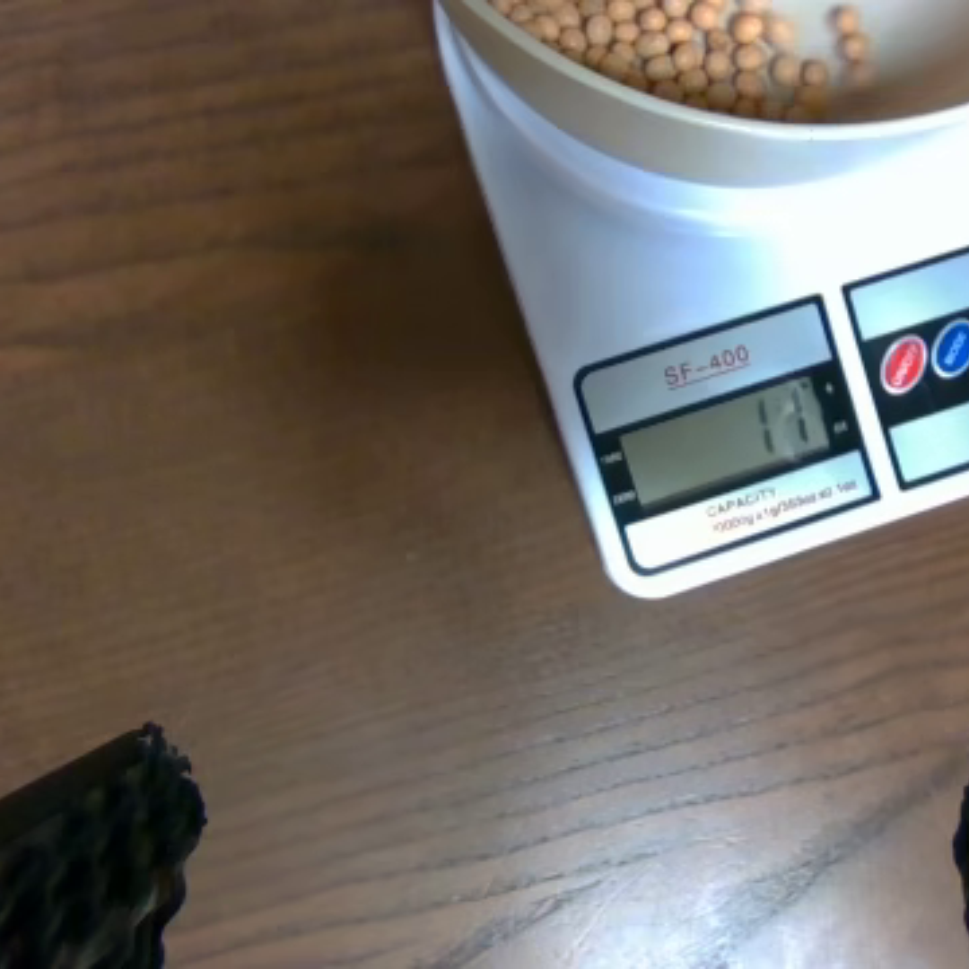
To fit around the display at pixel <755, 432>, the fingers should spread 2.1 cm.
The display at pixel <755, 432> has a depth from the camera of 22.3 cm.
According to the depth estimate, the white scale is 22.4 cm from the camera.
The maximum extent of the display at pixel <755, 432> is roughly 5.1 cm.
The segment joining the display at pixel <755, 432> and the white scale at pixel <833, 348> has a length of 2.9 cm.
